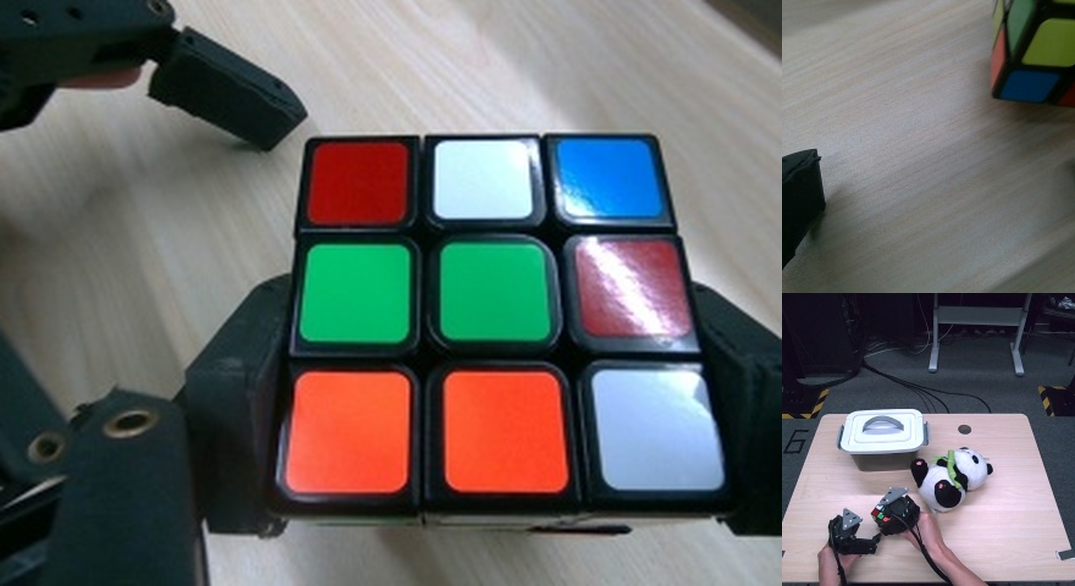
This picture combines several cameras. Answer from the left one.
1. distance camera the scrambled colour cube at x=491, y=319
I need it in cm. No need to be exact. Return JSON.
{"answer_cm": 7}
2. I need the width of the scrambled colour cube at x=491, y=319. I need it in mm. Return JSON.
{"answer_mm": 50}
